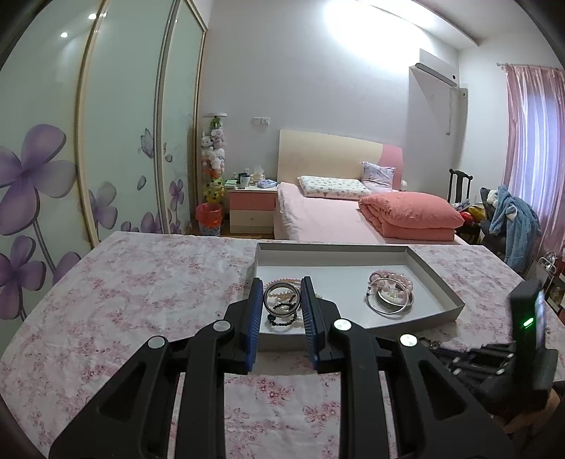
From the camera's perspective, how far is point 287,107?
2.017m

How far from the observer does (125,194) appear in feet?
3.203

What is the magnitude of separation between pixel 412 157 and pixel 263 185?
6.352 feet

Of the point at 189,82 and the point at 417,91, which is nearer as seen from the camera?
the point at 189,82

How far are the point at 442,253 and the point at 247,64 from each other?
2.358 meters

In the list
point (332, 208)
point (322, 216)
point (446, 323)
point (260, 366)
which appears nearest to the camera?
point (260, 366)

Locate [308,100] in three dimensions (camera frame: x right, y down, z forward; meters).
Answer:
(0.276, -1.360, 1.999)

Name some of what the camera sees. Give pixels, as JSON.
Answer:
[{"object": "metal ring", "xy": [280, 300]}]

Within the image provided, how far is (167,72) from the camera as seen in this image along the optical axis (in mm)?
1065

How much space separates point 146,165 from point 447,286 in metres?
1.555

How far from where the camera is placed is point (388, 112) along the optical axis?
2.083 m

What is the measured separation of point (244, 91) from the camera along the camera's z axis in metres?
1.904

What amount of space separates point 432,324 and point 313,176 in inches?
81.67

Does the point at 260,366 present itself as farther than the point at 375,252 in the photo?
No

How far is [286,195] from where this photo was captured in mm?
1903

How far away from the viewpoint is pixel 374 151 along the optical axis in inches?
86.70

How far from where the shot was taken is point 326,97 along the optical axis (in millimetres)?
1994

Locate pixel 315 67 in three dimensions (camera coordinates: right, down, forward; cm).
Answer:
(35.7, -174.1, 184.4)
